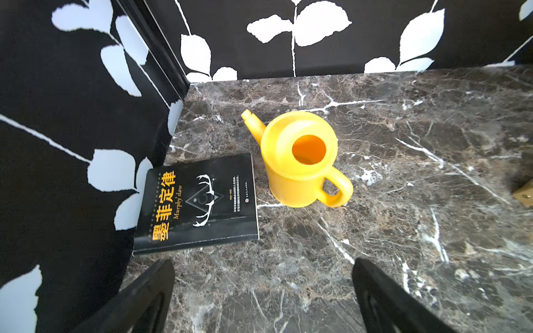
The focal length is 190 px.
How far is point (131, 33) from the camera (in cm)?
36.4
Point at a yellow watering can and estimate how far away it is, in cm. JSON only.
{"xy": [297, 141], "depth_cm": 23.8}
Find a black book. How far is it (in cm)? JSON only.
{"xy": [198, 209], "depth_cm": 32.0}
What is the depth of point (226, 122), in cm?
42.2
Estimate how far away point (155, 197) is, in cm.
34.3
